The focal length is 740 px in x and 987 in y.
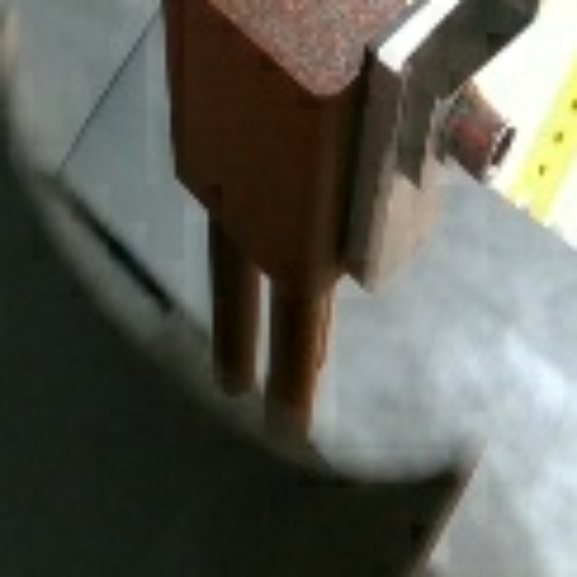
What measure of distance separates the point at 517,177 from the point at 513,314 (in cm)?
14.2

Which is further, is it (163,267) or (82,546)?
(163,267)

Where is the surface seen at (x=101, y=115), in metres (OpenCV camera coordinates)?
(-0.124, -0.086, 0.487)

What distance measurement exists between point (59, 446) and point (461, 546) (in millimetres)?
237

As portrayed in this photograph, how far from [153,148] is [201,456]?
373 millimetres

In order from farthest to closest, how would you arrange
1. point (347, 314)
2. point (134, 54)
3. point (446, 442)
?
point (134, 54), point (347, 314), point (446, 442)

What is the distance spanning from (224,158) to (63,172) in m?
0.357

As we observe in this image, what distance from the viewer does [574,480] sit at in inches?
13.70

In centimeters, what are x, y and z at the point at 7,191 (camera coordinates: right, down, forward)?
(-5.5, -1.4, 14.2)

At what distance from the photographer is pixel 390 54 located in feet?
0.349

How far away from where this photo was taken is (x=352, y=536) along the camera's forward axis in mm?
101

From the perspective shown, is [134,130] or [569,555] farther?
[134,130]

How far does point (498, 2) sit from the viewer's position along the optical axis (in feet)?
0.340

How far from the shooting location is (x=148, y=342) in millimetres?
122

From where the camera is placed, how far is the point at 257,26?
0.115 metres

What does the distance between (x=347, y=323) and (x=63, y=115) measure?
0.209 meters

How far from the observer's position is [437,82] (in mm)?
105

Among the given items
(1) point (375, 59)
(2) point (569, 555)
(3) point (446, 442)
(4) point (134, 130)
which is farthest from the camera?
(4) point (134, 130)

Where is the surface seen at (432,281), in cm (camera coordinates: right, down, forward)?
(8.0, -0.3, 41.7)

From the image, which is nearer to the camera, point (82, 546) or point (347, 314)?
point (82, 546)

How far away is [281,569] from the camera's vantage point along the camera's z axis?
10.5 centimetres

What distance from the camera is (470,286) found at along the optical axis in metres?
0.416

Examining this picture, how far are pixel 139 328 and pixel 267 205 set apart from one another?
0.090 ft
